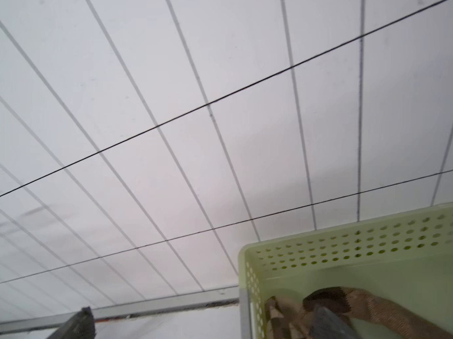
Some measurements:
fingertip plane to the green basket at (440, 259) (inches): 7
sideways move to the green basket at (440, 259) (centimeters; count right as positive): +32
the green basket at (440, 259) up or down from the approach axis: down
